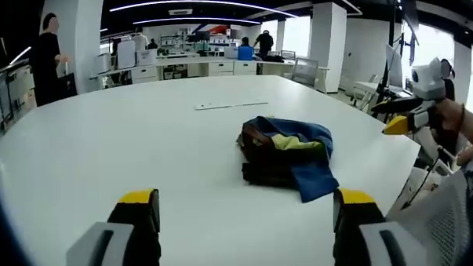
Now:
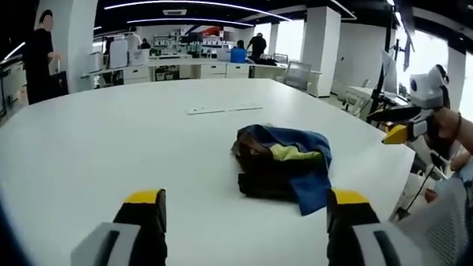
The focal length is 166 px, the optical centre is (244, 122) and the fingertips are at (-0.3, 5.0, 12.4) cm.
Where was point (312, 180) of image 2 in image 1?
[314, 169]
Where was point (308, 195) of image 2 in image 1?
[309, 184]
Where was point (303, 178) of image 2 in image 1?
[305, 167]
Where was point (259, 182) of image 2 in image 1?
[262, 171]
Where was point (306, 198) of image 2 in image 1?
[307, 187]
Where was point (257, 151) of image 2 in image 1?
[260, 141]
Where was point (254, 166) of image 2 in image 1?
[257, 155]
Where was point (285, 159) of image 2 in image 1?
[286, 148]
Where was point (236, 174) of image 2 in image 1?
[240, 164]
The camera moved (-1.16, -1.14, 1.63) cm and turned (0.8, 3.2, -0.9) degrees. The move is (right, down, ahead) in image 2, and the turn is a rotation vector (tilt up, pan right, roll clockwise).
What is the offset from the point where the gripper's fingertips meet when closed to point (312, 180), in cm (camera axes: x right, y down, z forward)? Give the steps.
Match in image 1: (314, 169)
Lens distortion: too large to triangulate
Estimated depth ≈ 27.2 cm
Right of the camera ≈ 12.4 cm
Down from the camera ≈ 10.5 cm
Offset = (right, down, depth) - fingertips = (12.4, 10.5, 27.2) - (-0.3, 5.0, 12.4) = (12.7, 5.5, 14.8) cm
Between the fingers? no
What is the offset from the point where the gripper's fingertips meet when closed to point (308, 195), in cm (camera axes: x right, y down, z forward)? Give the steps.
Match in image 1: (309, 184)
Lens distortion: too large to triangulate
Estimated depth ≈ 24.8 cm
Right of the camera ≈ 10.9 cm
Down from the camera ≈ 12.5 cm
Offset = (right, down, depth) - fingertips = (10.9, 12.5, 24.8) - (-0.3, 5.0, 12.4) = (11.2, 7.5, 12.4) cm
Between the fingers? no
